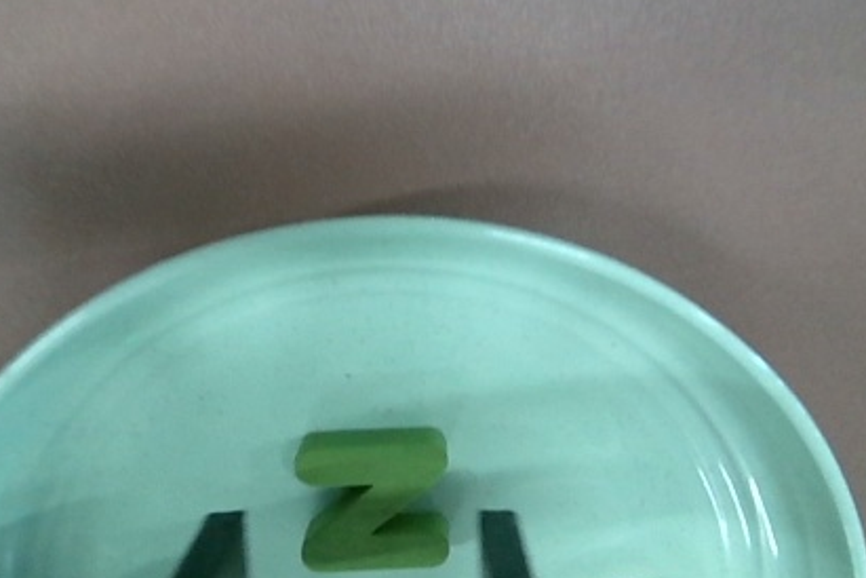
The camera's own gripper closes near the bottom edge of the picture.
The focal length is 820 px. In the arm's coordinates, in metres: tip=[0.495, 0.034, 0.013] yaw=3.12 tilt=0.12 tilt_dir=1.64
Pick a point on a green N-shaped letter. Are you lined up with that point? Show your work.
Green N-shaped letter: at (374, 496)
Where the gripper would land: (361, 525)
Error right in the image ~ 0.003 m
Error up in the image ~ 0.007 m
Image right, in the arm's axes = (cos(yaw), sin(yaw)) = (cos(3.12), sin(3.12)) = (-1.000, 0.022)
Image up, in the arm's axes = (-sin(yaw), cos(yaw)) = (-0.022, -1.000)
Move = error right * image right + error up * image up = 0.003 * (-1.000, 0.022) + 0.007 * (-0.022, -1.000) = (-0.003, -0.007) m
Goal = tip + move = (0.495, 0.034) + (-0.003, -0.007) = (0.492, 0.027) m
Length of the move = sqrt((-0.003)**2 + (-0.007)**2) = 0.008 m
Lined up (within 0.02 m)? 0.008 < 0.02, so yes
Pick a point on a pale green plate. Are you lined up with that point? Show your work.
Pale green plate: at (112, 399)
Where the gripper would land: (361, 525)
Error right in the image ~ -0.051 m
Error up in the image ~ 0.029 m
Image right, in the arm's axes = (cos(yaw), sin(yaw)) = (cos(3.12), sin(3.12)) = (-1.000, 0.022)
Image up, in the arm's axes = (-sin(yaw), cos(yaw)) = (-0.022, -1.000)
Move = error right * image right + error up * image up = -0.051 * (-1.000, 0.022) + 0.029 * (-0.022, -1.000) = (0.050, -0.030) m
Goal = tip + move = (0.495, 0.034) + (0.050, -0.030) = (0.545, 0.004) m
Length of the move = sqrt(0.050**2 + (-0.030)**2) = 0.058 m
Lined up (within 0.02 m)? 0.058 >= 0.02, so no
